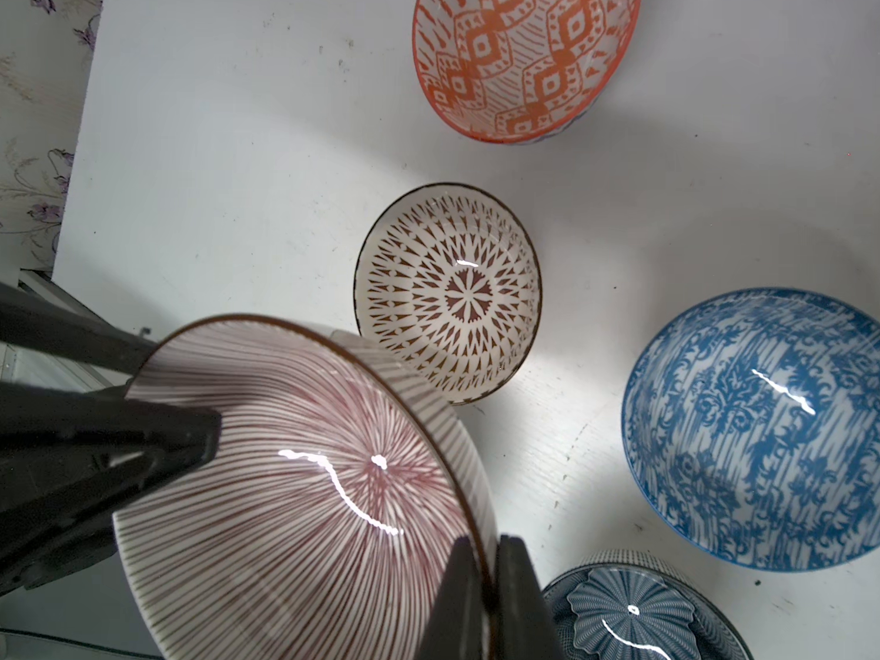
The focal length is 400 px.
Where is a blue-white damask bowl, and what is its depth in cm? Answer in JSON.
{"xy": [780, 441], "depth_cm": 20.8}
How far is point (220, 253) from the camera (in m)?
0.35
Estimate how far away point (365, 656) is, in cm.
11.9
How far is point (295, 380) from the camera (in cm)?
12.7
